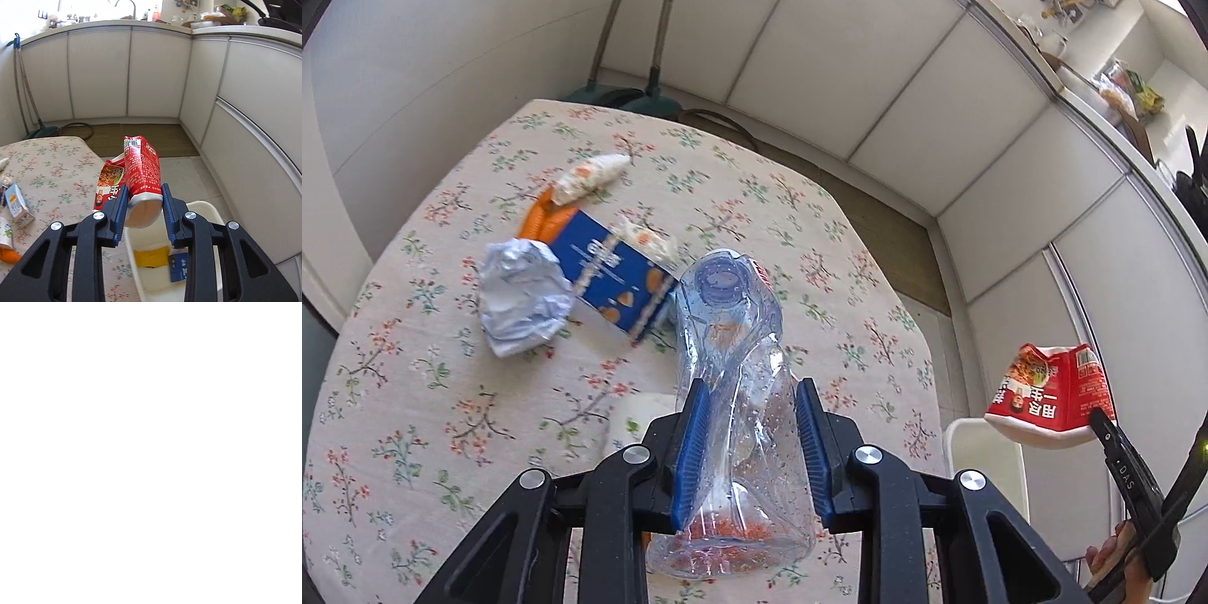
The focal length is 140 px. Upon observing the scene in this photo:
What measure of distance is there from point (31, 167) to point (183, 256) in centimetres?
57.7

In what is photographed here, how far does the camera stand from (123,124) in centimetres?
107.9

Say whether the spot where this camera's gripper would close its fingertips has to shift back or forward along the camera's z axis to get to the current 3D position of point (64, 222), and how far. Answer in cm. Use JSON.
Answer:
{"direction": "forward", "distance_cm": 11.1}

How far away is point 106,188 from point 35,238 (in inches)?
9.09

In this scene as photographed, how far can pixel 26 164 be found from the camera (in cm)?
32.7

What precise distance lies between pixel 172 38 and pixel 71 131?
37.53 inches

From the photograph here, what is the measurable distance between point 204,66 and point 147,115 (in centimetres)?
54.9

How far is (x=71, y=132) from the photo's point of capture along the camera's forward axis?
92.8 cm

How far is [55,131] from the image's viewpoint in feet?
2.637

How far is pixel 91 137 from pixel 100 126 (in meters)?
0.145

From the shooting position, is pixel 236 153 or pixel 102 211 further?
pixel 236 153

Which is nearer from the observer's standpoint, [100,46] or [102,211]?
[102,211]

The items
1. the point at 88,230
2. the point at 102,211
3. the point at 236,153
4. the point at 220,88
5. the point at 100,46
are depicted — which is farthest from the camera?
the point at 100,46

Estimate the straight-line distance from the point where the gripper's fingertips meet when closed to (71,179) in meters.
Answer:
0.293

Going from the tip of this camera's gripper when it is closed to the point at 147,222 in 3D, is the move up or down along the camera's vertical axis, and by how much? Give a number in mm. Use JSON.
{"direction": "down", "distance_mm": 27}

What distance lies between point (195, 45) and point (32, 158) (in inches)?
40.74

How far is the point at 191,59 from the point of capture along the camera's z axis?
0.794 meters

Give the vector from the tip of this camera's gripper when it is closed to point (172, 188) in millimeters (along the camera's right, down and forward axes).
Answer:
(111, 142, 548)

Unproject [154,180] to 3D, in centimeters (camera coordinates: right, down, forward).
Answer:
(0.3, 2.5, 11.8)

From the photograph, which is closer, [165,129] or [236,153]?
[236,153]

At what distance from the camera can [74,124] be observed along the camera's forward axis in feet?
3.210

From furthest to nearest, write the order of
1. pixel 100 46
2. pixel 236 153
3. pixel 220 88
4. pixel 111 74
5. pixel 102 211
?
pixel 111 74 → pixel 100 46 → pixel 220 88 → pixel 236 153 → pixel 102 211

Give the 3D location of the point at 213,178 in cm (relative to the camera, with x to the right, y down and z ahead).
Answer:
(35.3, 15.0, 75.2)

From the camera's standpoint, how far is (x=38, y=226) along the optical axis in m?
0.213

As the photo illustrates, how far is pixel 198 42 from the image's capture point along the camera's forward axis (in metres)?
0.659

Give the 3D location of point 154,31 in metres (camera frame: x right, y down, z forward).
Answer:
(0.034, -0.739, 0.657)

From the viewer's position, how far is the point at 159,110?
3.405 feet
